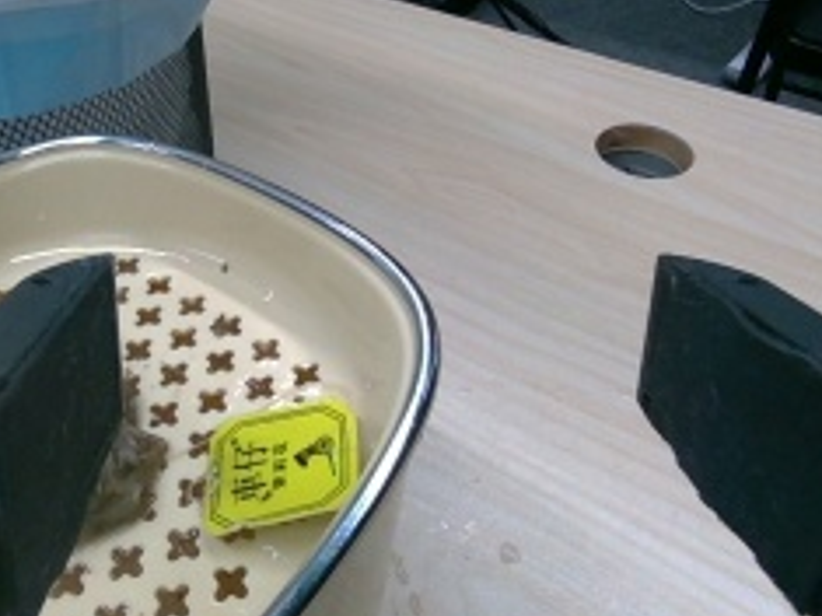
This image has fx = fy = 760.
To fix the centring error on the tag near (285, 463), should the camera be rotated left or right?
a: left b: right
a

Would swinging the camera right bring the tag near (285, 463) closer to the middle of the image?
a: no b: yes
a

